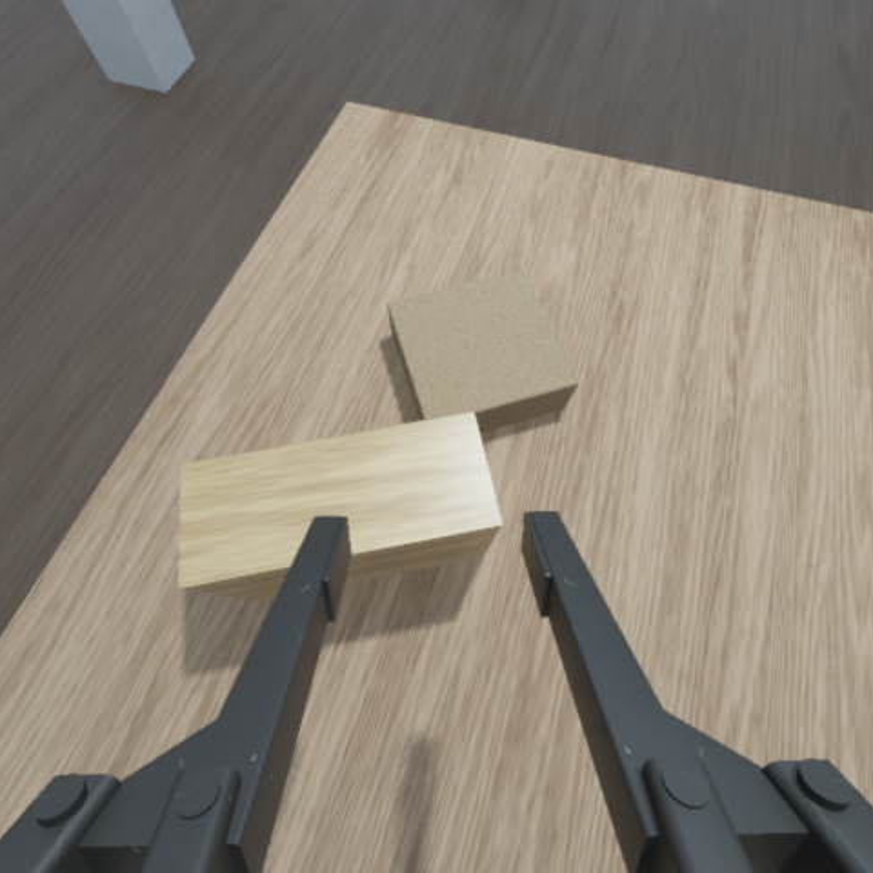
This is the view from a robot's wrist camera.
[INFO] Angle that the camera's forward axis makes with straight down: 23°
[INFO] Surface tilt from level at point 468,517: 0°
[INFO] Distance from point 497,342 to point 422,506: 4.6 in
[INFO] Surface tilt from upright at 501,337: 90°
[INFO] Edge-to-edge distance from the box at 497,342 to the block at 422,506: 0.7 in
